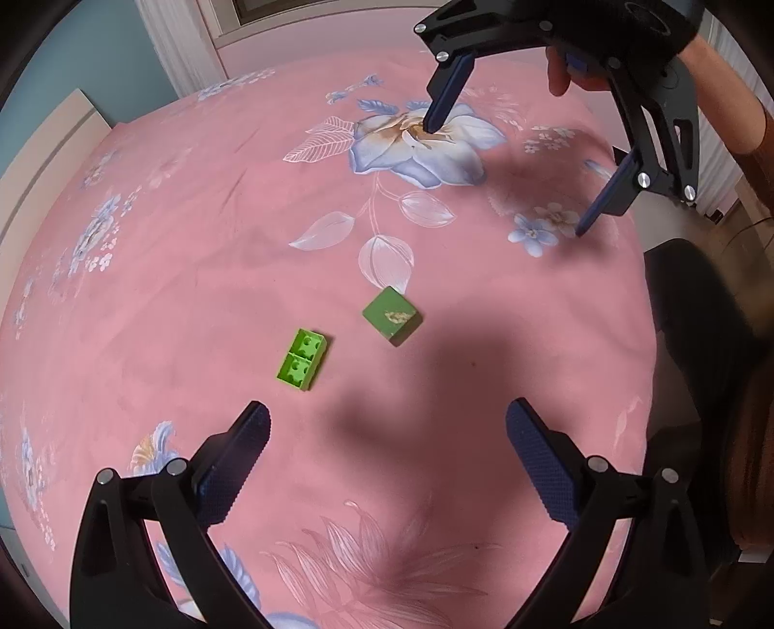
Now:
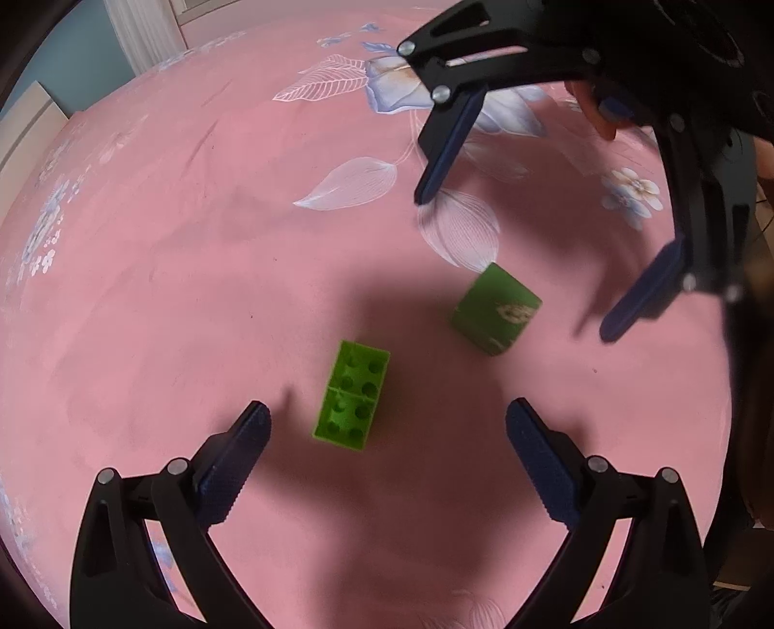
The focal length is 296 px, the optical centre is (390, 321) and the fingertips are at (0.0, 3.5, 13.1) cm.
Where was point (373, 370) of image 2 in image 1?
[316, 347]
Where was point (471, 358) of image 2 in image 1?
[381, 347]
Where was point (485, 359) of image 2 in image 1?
[391, 348]
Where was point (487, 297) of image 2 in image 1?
[381, 307]
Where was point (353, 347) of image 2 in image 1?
[307, 333]
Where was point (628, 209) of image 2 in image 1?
[533, 240]
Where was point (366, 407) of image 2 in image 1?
[309, 367]
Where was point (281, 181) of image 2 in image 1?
[284, 225]
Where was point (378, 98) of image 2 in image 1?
[357, 159]
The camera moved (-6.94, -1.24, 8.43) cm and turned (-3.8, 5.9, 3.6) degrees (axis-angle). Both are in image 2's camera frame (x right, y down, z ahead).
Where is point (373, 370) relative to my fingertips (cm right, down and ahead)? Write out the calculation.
Match in image 1: (316, 347)
Lens distortion: small
Corrected for the turn = (316, 347) rotated by (3.8, -5.9, -3.6) degrees = (284, 333)
Disparity in x = 284 - 373 = -89 px
Pixels from centre = 284 - 390 = -106 px
Depth = (focal length * move right - pixels from centre * move ahead) / disparity = (296 * (-6.94) - (-106) * 8.43) / (-89) = (-2054.24 - (-893.58)) / (-89) = -1160.66 / (-89) = 13.0 cm
Right of the camera = (x - centre x) * depth / focal length = (373 - 390) * 13.0 / 296 = -0.7 cm
Down from the camera = (y - centre y) * depth / focal length = (370 - 321) * 13.0 / 296 = 2.2 cm
Offset = (right, down, depth) - fingertips = (-0.7, 2.2, 13.0) - (0.0, 3.5, 13.1) = (-0.7, -1.3, -0.1) cm
Would closing now pinch that exact spot? maybe
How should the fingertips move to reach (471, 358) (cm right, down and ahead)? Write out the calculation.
Match in image 1: (381, 347)
Lens distortion: small
Corrected for the turn = (381, 347) rotated by (3.8, -5.9, -3.6) degrees = (351, 329)
Disparity in x = 351 - 471 = -120 px
Pixels from centre = 351 - 390 = -39 px
Depth = (focal length * move right - pixels from centre * move ahead) / disparity = (296 * (-6.94) - (-39) * 8.43) / (-120) = (-2054.24 - (-328.77)) / (-120) = -1725.47 / (-120) = 14.4 cm
Right of the camera ≈ 4.1 cm
Down from the camera ≈ 1.8 cm
Offset = (right, down, depth) - fingertips = (4.1, 1.8, 14.4) - (0.0, 3.5, 13.1) = (4.1, -1.7, 1.3) cm
Would closing now pinch that exact spot? no
